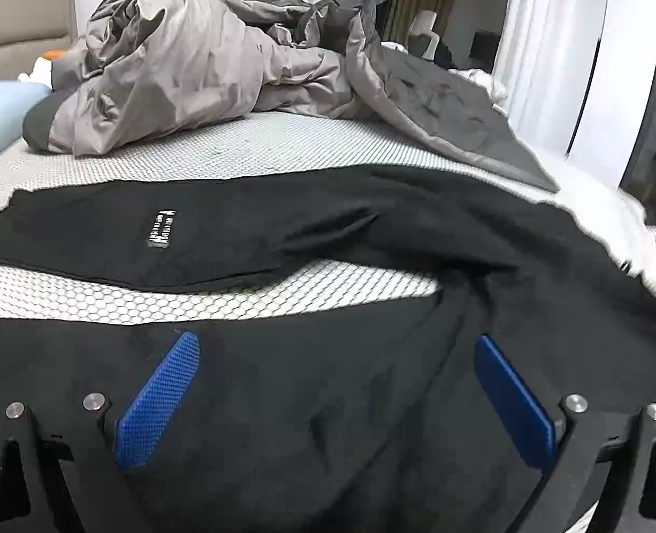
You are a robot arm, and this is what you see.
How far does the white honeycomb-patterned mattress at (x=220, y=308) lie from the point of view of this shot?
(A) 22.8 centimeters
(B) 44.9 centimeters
A
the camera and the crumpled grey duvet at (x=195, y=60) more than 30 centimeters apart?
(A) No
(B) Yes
B
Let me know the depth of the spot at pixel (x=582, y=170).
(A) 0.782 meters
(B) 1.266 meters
A
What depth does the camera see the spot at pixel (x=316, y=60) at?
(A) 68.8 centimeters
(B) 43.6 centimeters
A
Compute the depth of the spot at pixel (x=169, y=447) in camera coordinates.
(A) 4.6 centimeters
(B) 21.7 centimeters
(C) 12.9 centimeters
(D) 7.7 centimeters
C
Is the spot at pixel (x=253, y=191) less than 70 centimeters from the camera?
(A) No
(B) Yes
B
